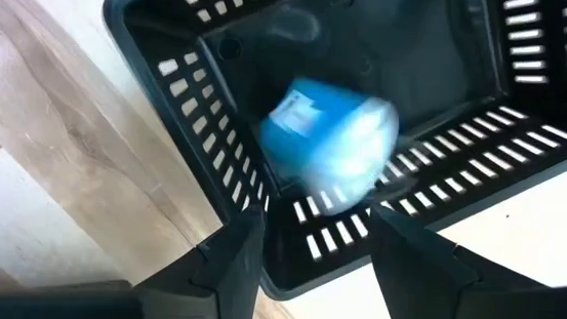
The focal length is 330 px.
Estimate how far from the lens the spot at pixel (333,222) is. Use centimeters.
I'd say 13.8 cm.
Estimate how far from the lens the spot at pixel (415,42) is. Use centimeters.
I'd say 15.2 cm.
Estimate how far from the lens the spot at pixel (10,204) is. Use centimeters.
I'd say 15.5 cm.
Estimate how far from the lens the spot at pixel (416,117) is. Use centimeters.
I'd say 16.3 cm.
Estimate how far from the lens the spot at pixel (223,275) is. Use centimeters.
I'd say 6.3 cm.
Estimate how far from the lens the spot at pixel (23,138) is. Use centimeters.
I'd say 14.7 cm.
